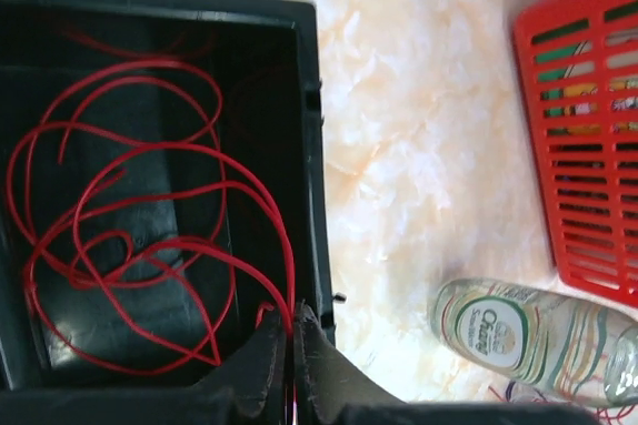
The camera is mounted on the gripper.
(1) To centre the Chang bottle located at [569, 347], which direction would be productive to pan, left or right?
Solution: Right
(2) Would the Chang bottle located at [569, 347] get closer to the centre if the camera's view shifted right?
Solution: Yes
